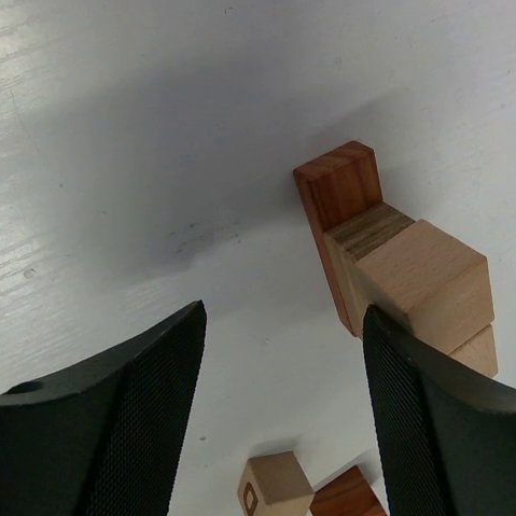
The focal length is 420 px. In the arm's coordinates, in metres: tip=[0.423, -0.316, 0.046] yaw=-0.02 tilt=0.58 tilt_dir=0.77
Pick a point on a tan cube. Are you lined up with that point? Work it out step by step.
Tan cube: at (274, 488)
Where the gripper would land: (249, 267)
Error right in the picture ~ 0.002 m
Error up in the picture ~ -0.129 m
Picture right, in the arm's axes = (cos(yaw), sin(yaw)) = (cos(-0.02), sin(-0.02)) = (1.000, -0.020)
Picture up, in the arm's axes = (-sin(yaw), cos(yaw)) = (0.020, 1.000)
Move = error right * picture right + error up * picture up = 0.002 * (1.000, -0.020) + (-0.129) * (0.020, 1.000) = (-0.001, -0.129) m
Target = tip + move = (0.423, -0.316) + (-0.001, -0.129) = (0.422, -0.445) m
Length of the move = sqrt((-0.001)**2 + (-0.129)**2) = 0.129 m
Lined up (within 0.02 m)? 0.129 >= 0.02, so no
